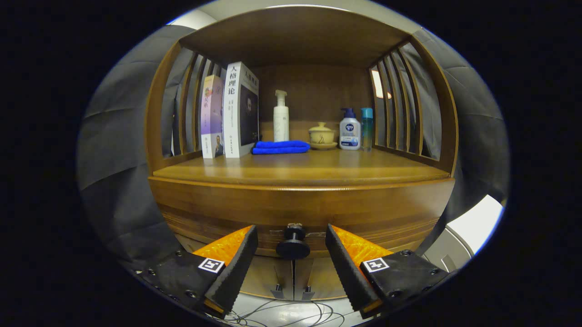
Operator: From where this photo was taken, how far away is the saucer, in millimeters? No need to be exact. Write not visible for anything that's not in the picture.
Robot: 384
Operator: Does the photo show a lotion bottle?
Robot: yes
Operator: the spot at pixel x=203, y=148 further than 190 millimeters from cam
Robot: yes
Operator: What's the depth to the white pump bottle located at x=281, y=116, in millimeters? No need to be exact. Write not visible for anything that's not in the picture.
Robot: 381
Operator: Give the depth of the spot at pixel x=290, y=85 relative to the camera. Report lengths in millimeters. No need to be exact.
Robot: 447
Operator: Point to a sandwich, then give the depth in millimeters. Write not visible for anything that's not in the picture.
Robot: not visible
